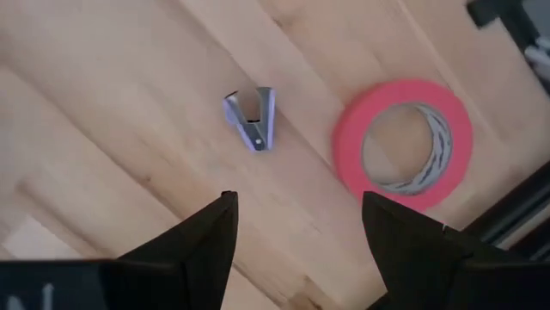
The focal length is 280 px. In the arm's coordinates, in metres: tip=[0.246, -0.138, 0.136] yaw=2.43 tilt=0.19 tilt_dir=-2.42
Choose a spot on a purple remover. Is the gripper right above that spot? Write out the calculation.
Purple remover: at (257, 138)
Spot straight below the gripper: (285, 153)
Offset right in the picture: about -0.025 m
Offset up in the picture: about 0.015 m
Picture right, in the arm's axes = (cos(yaw), sin(yaw)) = (cos(2.43), sin(2.43)) = (-0.757, 0.653)
Picture up, in the arm's axes = (-sin(yaw), cos(yaw)) = (-0.653, -0.757)
Move = offset right * picture right + offset up * picture up = -0.025 * (-0.757, 0.653) + 0.015 * (-0.653, -0.757) = (0.009, -0.028) m
Goal = tip + move = (0.246, -0.138) + (0.009, -0.028) = (0.255, -0.166) m
Distance to move = sqrt(0.009^2 + (-0.028)^2) = 0.029 m
Lined up (within 0.02 m)? 0.029 >= 0.02, so no
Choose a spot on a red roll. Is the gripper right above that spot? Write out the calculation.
Red roll: at (404, 141)
Spot straight below the gripper: (285, 153)
Offset right in the picture: about 0.113 m
Offset up in the picture: about 0.009 m
Picture right, in the arm's axes = (cos(yaw), sin(yaw)) = (cos(2.43), sin(2.43)) = (-0.757, 0.653)
Picture up, in the arm's axes = (-sin(yaw), cos(yaw)) = (-0.653, -0.757)
Move = offset right * picture right + offset up * picture up = 0.113 * (-0.757, 0.653) + 0.009 * (-0.653, -0.757) = (-0.091, 0.067) m
Goal = tip + move = (0.246, -0.138) + (-0.091, 0.067) = (0.155, -0.071) m
Distance to move = sqrt((-0.091)^2 + 0.067^2) = 0.113 m
Lined up (within 0.02 m)? 0.113 >= 0.02, so no
